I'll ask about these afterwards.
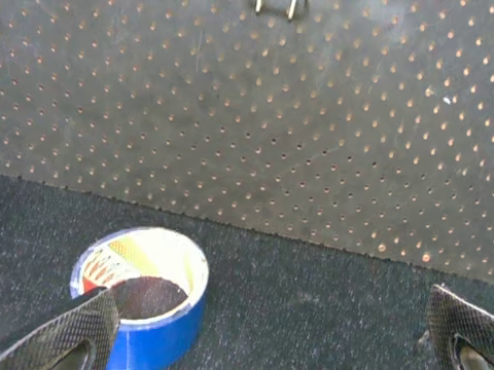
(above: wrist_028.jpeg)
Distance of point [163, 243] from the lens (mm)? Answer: 278 mm
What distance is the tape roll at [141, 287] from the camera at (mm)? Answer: 293 mm
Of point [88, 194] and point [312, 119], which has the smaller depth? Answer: point [312, 119]
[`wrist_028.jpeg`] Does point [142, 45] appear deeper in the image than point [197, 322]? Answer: yep
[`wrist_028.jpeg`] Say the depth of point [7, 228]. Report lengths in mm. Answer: 328 mm
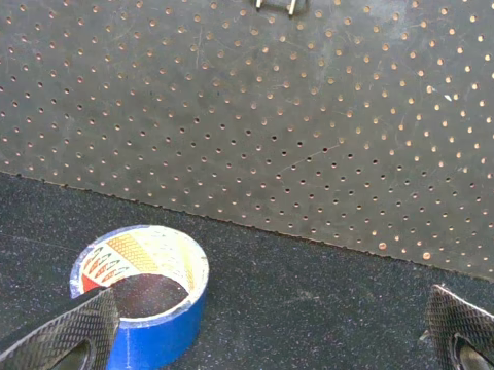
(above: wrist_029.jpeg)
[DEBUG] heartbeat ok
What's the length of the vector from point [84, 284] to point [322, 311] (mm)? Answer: 196 mm
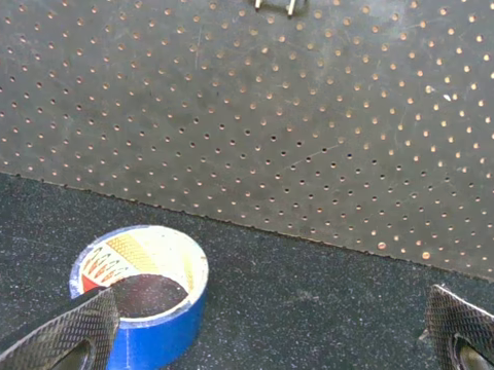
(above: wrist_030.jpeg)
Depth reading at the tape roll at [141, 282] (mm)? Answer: 293 mm
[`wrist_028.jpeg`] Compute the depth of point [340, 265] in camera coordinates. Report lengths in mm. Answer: 357 mm
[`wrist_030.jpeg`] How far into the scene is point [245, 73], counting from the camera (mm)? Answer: 315 mm
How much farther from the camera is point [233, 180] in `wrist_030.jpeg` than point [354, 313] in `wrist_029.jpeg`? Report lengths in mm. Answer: 60 mm
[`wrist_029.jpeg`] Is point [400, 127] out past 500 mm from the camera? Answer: nope
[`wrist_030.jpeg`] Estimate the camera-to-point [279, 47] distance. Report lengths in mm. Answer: 301 mm
